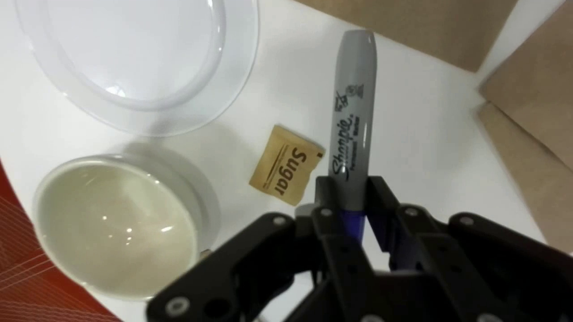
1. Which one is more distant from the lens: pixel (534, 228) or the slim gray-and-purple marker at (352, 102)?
pixel (534, 228)
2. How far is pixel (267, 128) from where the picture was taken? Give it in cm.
27.5
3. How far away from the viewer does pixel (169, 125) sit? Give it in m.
0.279
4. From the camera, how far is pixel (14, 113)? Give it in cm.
28.8
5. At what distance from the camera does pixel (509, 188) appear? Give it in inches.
11.2
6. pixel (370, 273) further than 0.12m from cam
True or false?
False.
